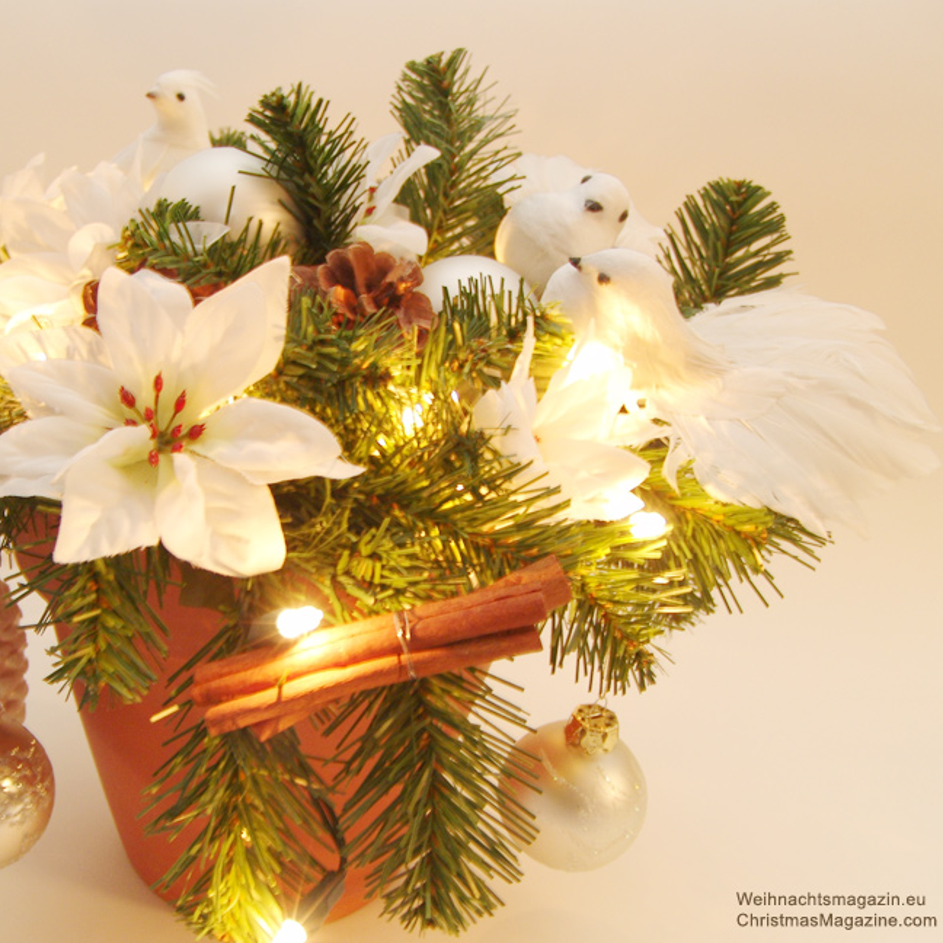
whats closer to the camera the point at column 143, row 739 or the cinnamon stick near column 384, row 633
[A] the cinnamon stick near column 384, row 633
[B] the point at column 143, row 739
[A] the cinnamon stick near column 384, row 633

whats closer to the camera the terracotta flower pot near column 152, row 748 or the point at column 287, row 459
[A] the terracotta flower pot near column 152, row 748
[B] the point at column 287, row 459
[B] the point at column 287, row 459

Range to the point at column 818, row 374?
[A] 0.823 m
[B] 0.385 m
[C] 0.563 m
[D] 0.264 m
[C] 0.563 m

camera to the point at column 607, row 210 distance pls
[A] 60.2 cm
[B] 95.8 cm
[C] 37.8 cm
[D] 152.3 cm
[A] 60.2 cm

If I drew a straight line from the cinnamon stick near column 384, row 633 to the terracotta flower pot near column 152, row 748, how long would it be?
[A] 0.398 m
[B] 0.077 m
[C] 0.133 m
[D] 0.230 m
[C] 0.133 m

